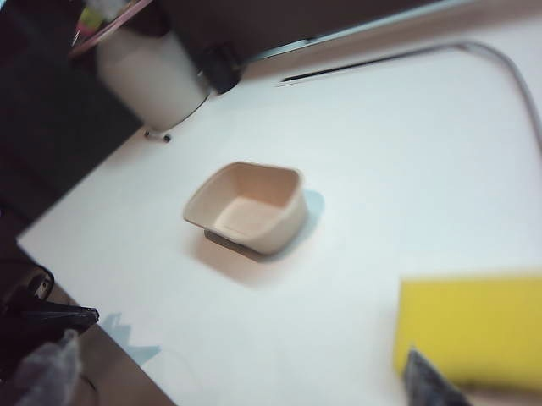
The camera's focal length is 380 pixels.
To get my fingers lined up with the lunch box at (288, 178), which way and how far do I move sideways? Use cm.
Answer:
1.7 centimetres to the right, more or less.
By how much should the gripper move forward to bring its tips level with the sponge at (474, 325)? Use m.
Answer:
About 0.106 metres along the axis.
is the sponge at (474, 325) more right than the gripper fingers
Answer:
yep
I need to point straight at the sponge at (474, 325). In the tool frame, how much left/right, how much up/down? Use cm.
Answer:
Move 13.1 centimetres to the right and 11.1 centimetres down.
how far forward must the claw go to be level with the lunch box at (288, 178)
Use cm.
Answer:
35.2 centimetres forward.
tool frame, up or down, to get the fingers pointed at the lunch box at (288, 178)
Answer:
It's down.
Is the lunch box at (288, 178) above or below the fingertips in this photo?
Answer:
In the photo, the lunch box at (288, 178) is above the fingertips.
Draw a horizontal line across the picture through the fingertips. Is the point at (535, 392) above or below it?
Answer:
The point at (535, 392) appears below the fingertips in the picture.
